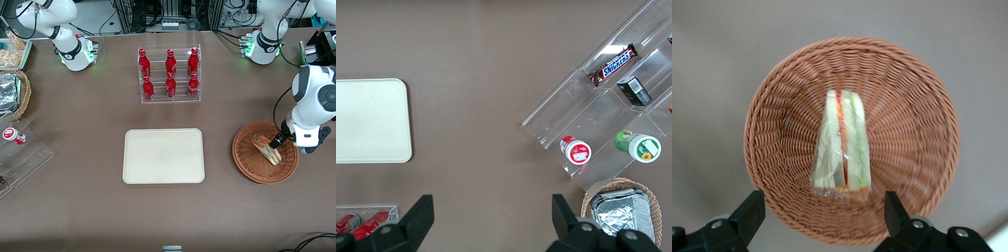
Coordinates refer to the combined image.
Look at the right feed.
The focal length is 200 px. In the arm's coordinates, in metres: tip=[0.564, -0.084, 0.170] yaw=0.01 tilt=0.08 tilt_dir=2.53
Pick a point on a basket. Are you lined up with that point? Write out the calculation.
Basket: pixel (776, 94)
Spot straight below the gripper: (832, 173)
Offset right in the picture ~ -0.086 m
Offset up in the picture ~ 0.086 m
Picture right, in the arm's axes = (cos(yaw), sin(yaw)) = (cos(0.01), sin(0.01)) = (1.000, 0.010)
Picture up, in the arm's axes = (-sin(yaw), cos(yaw)) = (-0.010, 1.000)
Move = offset right * picture right + offset up * picture up = -0.086 * (1.000, 0.010) + 0.086 * (-0.010, 1.000) = (-0.087, 0.085) m
Target = tip + move = (0.564, -0.084) + (-0.087, 0.085) = (0.477, 0.001) m
Distance to move = sqrt((-0.087)**2 + 0.085**2) = 0.122 m
Lined up (within 0.02 m)? 0.122 >= 0.02, so no
